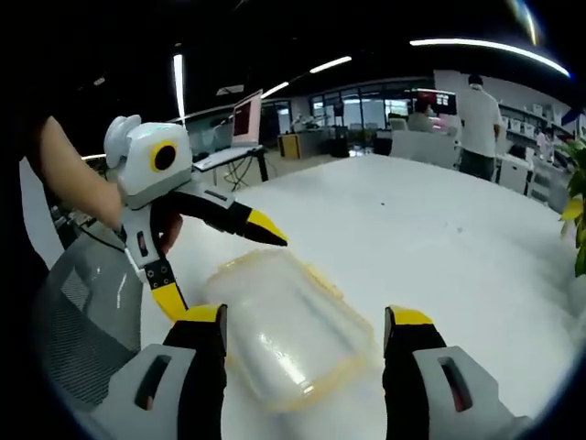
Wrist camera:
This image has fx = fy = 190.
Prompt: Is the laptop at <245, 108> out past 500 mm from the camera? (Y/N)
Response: Y

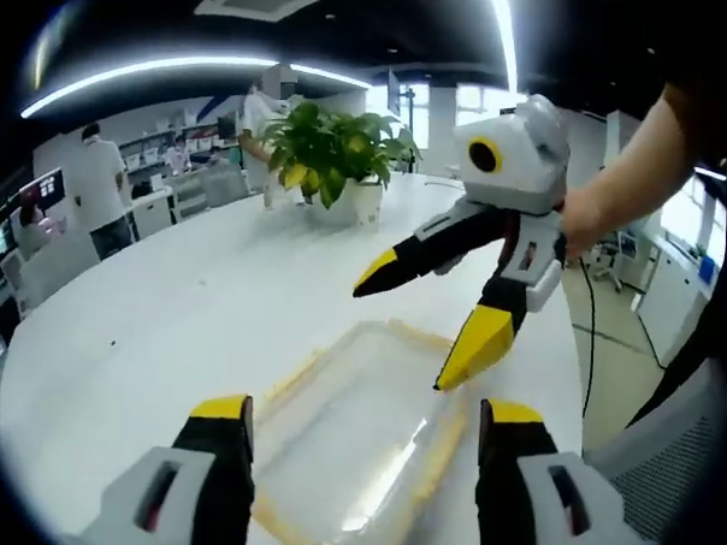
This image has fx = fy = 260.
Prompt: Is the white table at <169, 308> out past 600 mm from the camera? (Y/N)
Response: N

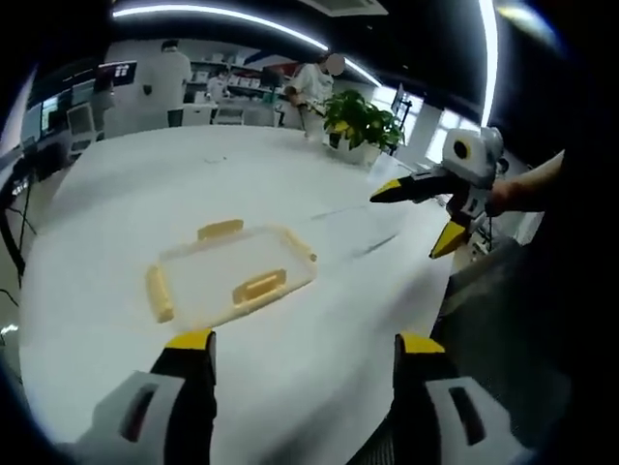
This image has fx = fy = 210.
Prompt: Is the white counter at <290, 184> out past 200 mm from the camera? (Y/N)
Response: Y

